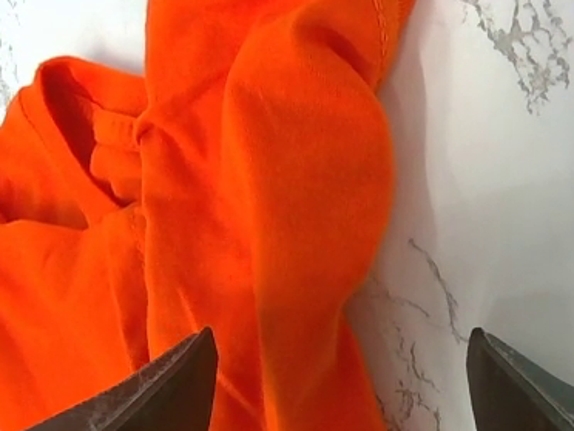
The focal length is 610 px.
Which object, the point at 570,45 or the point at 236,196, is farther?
the point at 236,196

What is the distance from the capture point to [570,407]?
0.090m

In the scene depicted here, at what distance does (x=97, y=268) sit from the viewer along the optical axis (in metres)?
0.220

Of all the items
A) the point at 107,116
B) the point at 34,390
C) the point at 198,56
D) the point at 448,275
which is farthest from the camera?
the point at 34,390

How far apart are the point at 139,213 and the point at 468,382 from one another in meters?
0.119

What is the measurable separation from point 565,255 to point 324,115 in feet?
0.220

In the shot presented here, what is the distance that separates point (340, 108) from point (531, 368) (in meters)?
0.076

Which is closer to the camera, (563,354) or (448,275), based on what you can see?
(563,354)

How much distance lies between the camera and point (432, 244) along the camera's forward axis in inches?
6.23

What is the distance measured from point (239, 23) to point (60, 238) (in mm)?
115

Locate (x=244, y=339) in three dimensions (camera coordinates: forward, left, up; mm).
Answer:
(164, 11, -34)

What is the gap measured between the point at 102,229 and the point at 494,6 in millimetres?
149

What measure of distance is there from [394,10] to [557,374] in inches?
3.97

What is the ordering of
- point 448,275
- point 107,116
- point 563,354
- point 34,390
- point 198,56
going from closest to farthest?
point 563,354 < point 448,275 < point 198,56 < point 107,116 < point 34,390

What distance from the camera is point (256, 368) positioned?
0.162 meters

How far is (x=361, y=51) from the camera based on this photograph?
0.156 m

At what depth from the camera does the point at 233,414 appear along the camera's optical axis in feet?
0.536

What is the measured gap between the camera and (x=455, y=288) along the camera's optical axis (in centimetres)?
15.3

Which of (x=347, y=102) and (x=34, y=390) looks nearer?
(x=347, y=102)

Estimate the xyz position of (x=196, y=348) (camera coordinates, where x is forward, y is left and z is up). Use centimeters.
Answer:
(13.4, 2.0, -2.9)

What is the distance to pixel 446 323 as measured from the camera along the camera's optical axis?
15.4cm

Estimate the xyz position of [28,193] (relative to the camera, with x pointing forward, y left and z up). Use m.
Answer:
(0.264, 0.107, 0.008)

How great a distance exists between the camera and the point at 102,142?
0.746ft
